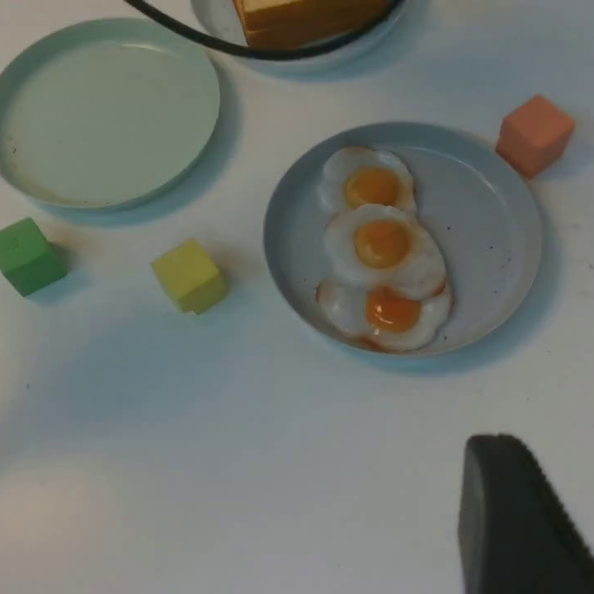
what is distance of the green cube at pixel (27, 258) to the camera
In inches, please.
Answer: Approximately 20.2 in
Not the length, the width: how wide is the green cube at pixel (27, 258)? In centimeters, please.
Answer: Approximately 3.8 cm
